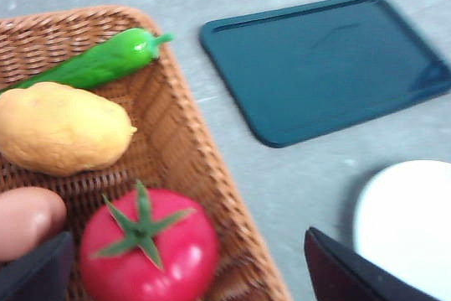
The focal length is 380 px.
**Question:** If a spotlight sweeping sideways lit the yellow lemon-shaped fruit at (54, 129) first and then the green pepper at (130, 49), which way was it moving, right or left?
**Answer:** Right

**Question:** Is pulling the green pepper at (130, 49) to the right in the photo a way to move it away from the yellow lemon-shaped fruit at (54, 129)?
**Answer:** Yes

